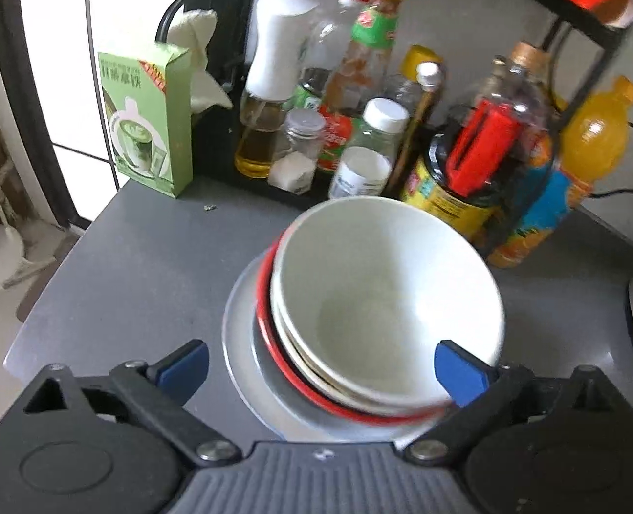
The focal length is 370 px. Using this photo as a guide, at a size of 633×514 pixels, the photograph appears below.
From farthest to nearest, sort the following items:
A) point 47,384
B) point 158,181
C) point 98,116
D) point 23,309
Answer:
point 23,309 → point 98,116 → point 158,181 → point 47,384

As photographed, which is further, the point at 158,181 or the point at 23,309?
the point at 23,309

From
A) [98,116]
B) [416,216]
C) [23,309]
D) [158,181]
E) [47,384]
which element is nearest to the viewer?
[47,384]

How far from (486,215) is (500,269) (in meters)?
0.124

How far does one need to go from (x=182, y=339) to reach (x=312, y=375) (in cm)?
15.8

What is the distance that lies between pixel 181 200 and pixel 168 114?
114 millimetres

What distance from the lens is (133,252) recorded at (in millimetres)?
335

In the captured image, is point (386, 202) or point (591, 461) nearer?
point (591, 461)

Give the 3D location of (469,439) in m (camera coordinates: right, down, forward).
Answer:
(0.031, 0.037, 0.062)

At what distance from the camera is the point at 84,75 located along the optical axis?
60.9 centimetres

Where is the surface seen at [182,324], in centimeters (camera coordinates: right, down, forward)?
(-12.1, 6.1, 30.8)

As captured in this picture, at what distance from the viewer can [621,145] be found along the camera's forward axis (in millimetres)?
257

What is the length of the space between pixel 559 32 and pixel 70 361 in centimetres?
65.5

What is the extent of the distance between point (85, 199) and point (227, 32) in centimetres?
86.5

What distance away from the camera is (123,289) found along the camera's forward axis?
31.2 centimetres

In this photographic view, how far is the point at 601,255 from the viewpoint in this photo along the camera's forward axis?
51.4cm

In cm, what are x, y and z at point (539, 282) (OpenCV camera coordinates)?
(31.3, 3.6, 43.9)

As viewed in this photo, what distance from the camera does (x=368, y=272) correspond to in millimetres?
270

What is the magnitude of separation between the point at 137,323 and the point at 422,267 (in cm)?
25.0

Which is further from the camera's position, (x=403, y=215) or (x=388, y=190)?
(x=388, y=190)

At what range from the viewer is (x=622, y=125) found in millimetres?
247

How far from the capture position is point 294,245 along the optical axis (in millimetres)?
228

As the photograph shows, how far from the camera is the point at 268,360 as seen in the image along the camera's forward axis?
0.251 meters
